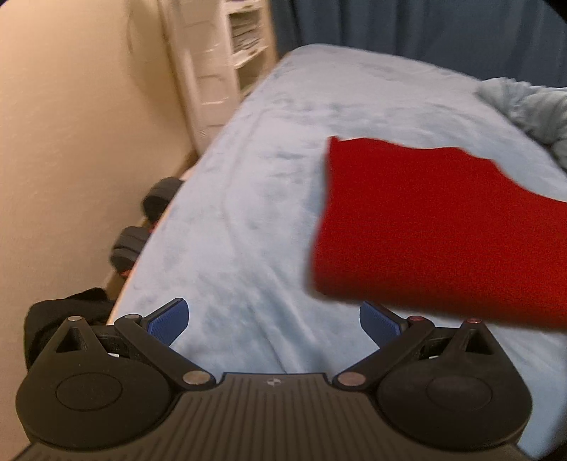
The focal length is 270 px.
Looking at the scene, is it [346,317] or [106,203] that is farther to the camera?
[106,203]

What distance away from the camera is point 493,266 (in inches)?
8.36

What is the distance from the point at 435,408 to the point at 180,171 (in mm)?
1145

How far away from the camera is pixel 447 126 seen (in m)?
0.497

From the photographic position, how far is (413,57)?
37.45 inches

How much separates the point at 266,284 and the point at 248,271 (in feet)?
0.087

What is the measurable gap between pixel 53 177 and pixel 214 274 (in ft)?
1.840

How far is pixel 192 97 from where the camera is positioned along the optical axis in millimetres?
759

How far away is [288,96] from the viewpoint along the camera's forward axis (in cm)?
57.6

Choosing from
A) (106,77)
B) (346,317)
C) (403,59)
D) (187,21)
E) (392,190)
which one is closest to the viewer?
(346,317)

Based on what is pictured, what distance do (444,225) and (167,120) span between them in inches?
38.92

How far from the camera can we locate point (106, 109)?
1.935ft

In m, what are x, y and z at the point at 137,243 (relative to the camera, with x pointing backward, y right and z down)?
(-0.665, -0.387, 0.011)

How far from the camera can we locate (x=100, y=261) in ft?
2.202

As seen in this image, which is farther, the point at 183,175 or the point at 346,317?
the point at 183,175

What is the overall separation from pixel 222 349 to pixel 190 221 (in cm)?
17.8

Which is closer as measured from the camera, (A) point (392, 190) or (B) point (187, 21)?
(A) point (392, 190)

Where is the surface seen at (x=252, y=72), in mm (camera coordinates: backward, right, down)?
(-1036, -111, -758)

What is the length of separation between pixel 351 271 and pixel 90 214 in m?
0.718

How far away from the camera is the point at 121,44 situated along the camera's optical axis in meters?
0.540

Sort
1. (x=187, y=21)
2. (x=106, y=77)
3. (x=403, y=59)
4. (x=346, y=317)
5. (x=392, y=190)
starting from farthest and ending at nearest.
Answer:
(x=403, y=59) → (x=187, y=21) → (x=106, y=77) → (x=392, y=190) → (x=346, y=317)

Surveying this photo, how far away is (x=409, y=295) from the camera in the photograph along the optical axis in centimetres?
21.7

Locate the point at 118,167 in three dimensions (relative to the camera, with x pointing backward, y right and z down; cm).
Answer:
(-69.9, -49.4, -22.4)
